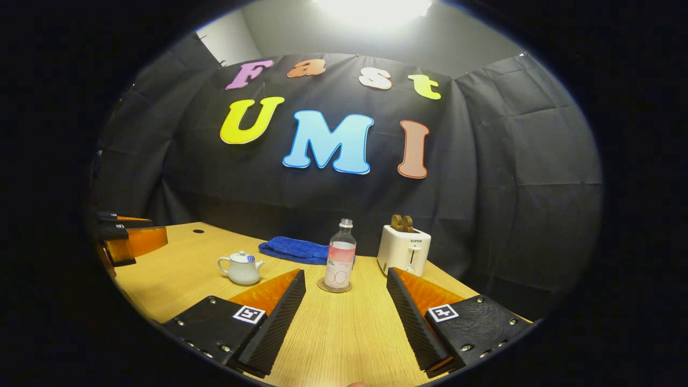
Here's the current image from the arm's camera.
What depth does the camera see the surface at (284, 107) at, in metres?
about 0.668 m
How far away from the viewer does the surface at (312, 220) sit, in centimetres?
about 65.8 cm
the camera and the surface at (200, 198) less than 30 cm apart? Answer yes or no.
no
